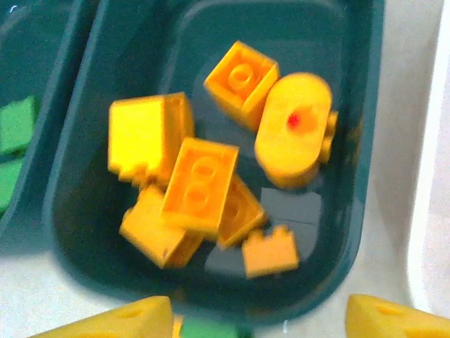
[request] How far do the arm's fingertips sit from the dark teal rounded plastic bin seen at 152,47?
[reply] Approximately 214 mm.
[request] How would the gripper need to translate, in its own coordinates, for its tips to touch the yellow lego seen at 239,83?
[reply] The yellow lego seen at 239,83 is 10 mm left, 48 mm up and 131 mm forward.
[request] Determine whether the small yellow plastic brick seen at 271,254 is within 200 mm of the end-effector fingertips. Write 1 for yes and 0 for no.
[reply] 1
